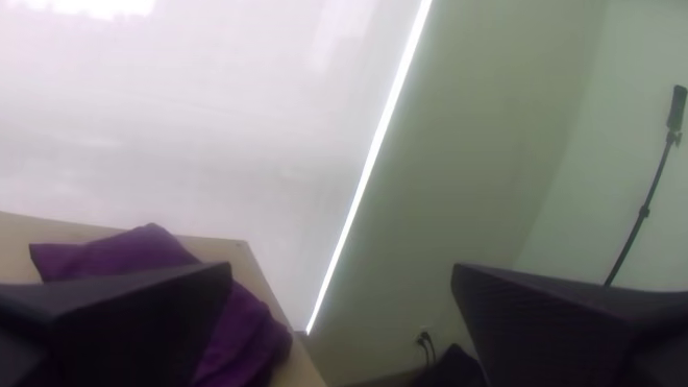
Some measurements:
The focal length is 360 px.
### The point at (382, 337) — depth? [cm] Round it.
122cm

### The point at (106, 79) — depth? [cm] Round it.
52cm

### What's the distance from my viewpoint to the point at (82, 248)? [cm] Round it.
38cm

### Estimate the distance from the camera to the point at (421, 4). [cm] Round it.
74cm

### Depth comparison between the point at (150, 87) and the point at (169, 189): which is farther?
the point at (169, 189)

### How far from the camera would you say the point at (459, 328) is? [cm] Round it.
147cm

### how far the point at (459, 328) from the point at (106, 79)
[cm] Round it.
156cm

